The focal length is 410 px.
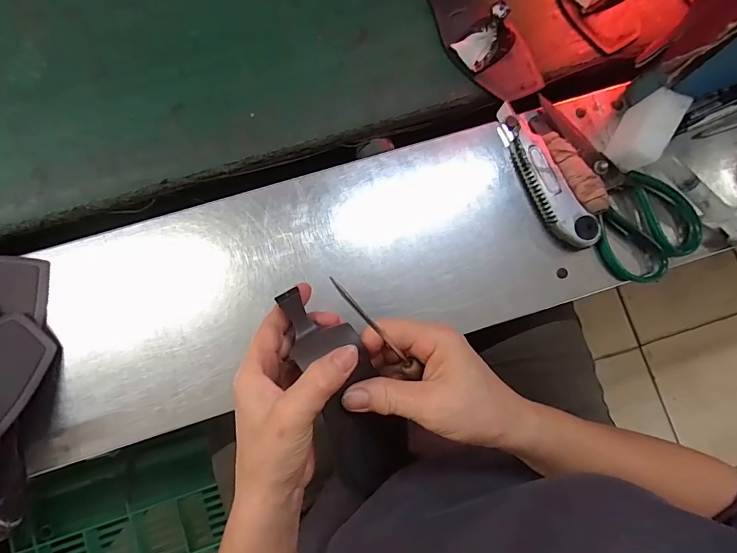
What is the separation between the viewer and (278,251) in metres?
0.39

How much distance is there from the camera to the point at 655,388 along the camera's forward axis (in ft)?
3.97

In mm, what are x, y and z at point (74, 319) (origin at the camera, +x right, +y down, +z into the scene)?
(-272, 40, 376)

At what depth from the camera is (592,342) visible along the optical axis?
1.24 meters

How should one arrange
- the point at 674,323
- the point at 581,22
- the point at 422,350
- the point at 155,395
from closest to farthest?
the point at 422,350
the point at 155,395
the point at 581,22
the point at 674,323

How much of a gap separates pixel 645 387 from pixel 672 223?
3.377 feet

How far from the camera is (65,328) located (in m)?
0.37

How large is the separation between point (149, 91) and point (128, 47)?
0.06m

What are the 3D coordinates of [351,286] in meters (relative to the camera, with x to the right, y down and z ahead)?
(-0.016, 0.009, 0.385)

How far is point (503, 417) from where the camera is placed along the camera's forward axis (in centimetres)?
26.0

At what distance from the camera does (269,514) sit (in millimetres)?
249

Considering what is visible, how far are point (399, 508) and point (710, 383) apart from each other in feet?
4.52

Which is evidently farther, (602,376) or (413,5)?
(602,376)

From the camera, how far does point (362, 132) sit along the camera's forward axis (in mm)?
432

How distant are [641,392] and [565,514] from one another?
4.073ft

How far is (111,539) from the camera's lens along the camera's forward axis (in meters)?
0.56

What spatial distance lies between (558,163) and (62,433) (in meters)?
0.53

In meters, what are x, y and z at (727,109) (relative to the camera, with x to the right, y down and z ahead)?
(0.371, -0.172, 0.418)

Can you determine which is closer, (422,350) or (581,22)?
(422,350)

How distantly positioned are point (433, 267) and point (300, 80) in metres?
0.25

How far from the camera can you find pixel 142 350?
1.228 ft

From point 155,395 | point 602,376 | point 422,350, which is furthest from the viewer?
point 602,376

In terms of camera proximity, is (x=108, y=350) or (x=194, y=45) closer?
(x=108, y=350)
